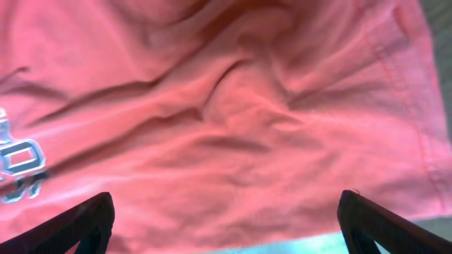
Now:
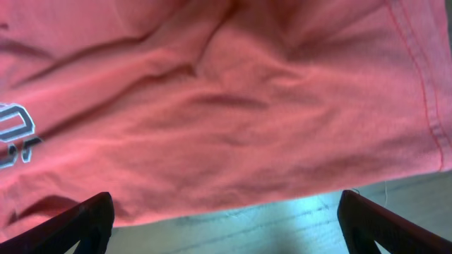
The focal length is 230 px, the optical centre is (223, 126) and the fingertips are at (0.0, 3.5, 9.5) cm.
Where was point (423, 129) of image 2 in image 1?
[421, 175]
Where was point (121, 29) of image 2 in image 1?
[133, 74]
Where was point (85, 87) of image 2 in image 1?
[95, 126]
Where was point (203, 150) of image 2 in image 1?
[208, 190]
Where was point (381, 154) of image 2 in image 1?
[381, 197]
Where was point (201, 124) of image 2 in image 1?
[207, 165]
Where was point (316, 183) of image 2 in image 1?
[319, 224]
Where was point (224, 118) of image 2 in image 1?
[229, 159]
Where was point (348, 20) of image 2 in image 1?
[345, 73]
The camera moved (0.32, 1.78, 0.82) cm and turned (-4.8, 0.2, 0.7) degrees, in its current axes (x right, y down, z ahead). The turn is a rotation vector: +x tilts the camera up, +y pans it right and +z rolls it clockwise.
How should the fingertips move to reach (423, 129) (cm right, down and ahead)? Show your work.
Same point in image 1: (421, 175)
Lens distortion: small
Corrected for the turn = (421, 175) rotated by (4.8, -0.2, -0.7) degrees = (417, 153)
Disparity in y = 153 - 129 = 24 px
Pixels from centre = 153 - 126 = 27 px
Depth = (focal length · move down - pixels from centre · move ahead) / disparity = (230 · 1.78 - 27 · 0.82) / 24 = (409.4 - 22.14) / 24 = 387.26 / 24 = 16.1 cm
Right of the camera = (x - centre x) · depth / focal length = (423 - 223) · 16.1 / 230 = 14.0 cm
Down from the camera = (y - centre y) · depth / focal length = (129 - 126) · 16.1 / 230 = 0.2 cm
Offset = (right, down, depth) - fingertips = (14.0, 0.2, 16.1) - (0.0, 3.5, 9.5) = (14.0, -3.3, 6.6) cm
Would closing now pinch that exact spot? no
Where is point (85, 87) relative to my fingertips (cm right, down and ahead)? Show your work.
Same point in image 1: (95, 126)
Lens distortion: small
Corrected for the turn = (95, 126) rotated by (4.8, -0.2, -0.7) degrees = (93, 108)
Disparity in y = 108 - 87 = 21 px
Pixels from centre = 108 - 126 = -18 px
Depth = (focal length · move down - pixels from centre · move ahead) / disparity = (230 · 1.78 - (-18) · 0.82) / 21 = (409.4 - (-14.76)) / 21 = 424.16 / 21 = 20.2 cm
Right of the camera ≈ -12.3 cm
Down from the camera ≈ -3.4 cm
Offset = (right, down, depth) - fingertips = (-12.3, -3.4, 20.2) - (0.0, 3.5, 9.5) = (-12.3, -6.9, 10.7) cm
Would closing now pinch that exact spot? no
